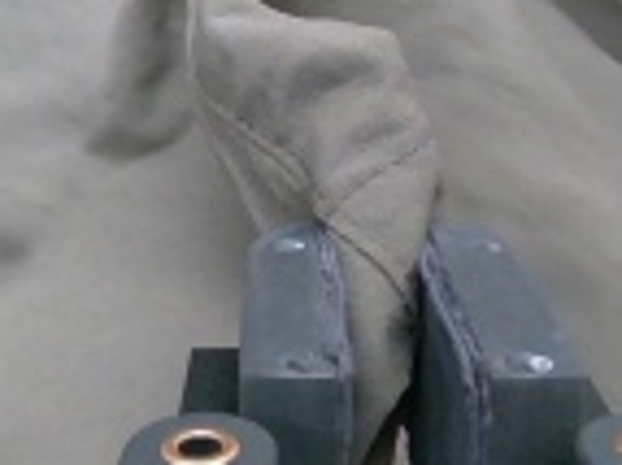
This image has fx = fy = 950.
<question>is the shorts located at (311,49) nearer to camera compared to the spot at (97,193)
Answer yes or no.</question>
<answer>Yes.</answer>
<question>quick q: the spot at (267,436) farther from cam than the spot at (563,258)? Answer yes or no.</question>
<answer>No.</answer>
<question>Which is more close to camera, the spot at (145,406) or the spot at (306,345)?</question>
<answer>The spot at (306,345).</answer>
